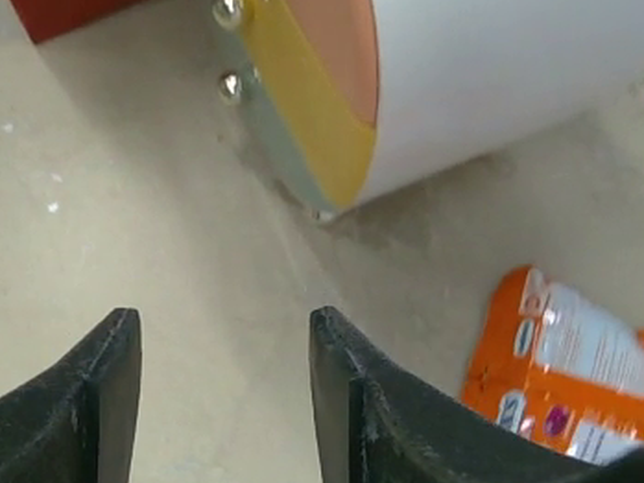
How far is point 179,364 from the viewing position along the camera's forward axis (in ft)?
1.436

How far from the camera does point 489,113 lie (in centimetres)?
34.6

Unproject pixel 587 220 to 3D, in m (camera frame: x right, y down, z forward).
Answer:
(0.174, -0.014, 0.505)

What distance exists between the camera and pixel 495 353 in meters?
0.447

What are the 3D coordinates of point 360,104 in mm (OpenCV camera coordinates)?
(15, -57, 305)

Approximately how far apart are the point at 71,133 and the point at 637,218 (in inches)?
15.25

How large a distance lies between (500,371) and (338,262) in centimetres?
11.8

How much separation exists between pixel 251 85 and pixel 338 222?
0.109m

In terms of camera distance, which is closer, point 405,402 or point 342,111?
point 405,402

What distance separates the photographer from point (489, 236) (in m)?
0.493

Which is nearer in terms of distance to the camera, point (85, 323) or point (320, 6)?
point (320, 6)

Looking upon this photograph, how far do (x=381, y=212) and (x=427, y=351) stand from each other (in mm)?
96

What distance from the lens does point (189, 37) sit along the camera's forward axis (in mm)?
525

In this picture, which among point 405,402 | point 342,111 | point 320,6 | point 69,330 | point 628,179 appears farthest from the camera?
point 628,179

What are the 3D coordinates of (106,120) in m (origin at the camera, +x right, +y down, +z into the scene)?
(-0.151, -0.085, 0.493)

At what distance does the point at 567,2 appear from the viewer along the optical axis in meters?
0.314

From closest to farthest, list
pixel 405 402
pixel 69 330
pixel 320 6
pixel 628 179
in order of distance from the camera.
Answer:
pixel 405 402, pixel 320 6, pixel 69 330, pixel 628 179

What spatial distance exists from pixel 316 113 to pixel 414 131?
0.049 meters

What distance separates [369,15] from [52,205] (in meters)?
0.281

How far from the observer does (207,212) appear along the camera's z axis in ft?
1.563

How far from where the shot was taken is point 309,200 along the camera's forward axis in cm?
41.8

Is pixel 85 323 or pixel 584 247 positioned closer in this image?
pixel 85 323

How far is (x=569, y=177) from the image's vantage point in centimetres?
51.5
